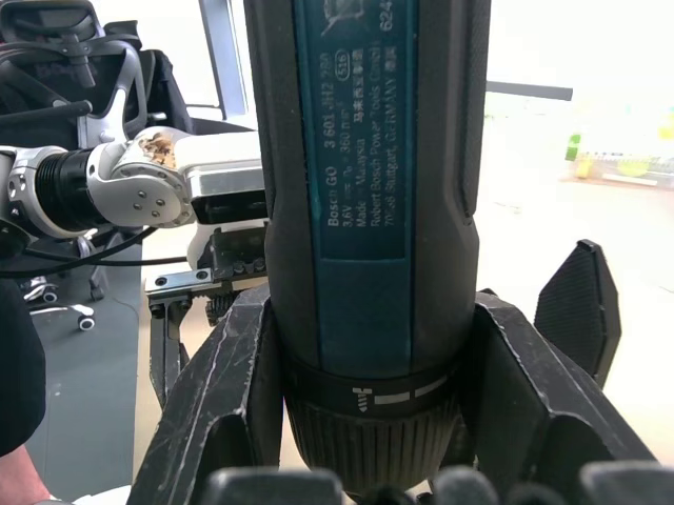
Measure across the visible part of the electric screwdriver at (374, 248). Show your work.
Actual span ≈ 3.5 cm
Edges: (265, 248), (477, 248)
Span in the image = 477 - 265 = 212 px
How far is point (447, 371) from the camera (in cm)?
7.4
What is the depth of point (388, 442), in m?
0.07
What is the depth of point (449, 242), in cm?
6.3
